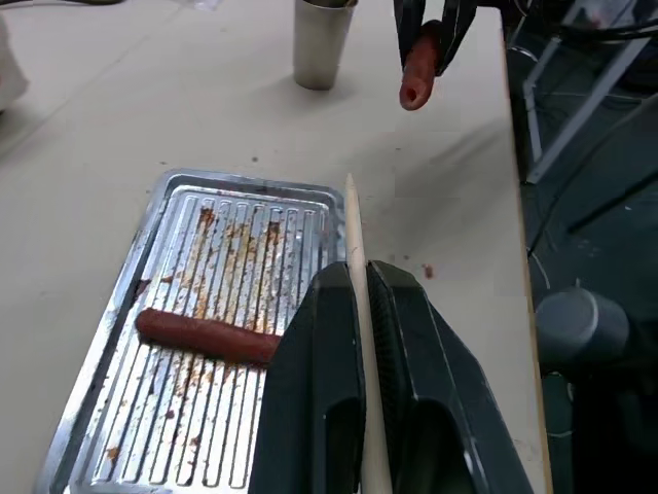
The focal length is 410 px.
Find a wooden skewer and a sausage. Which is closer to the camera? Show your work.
Wooden skewer: at (375, 475), depth: about 6.4 cm
Sausage: at (213, 339), depth: about 22.4 cm
Comparison: 6.4 < 22.4
Closer: wooden skewer
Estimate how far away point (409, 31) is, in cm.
23.9
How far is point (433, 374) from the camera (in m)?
0.06
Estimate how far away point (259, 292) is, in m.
0.26
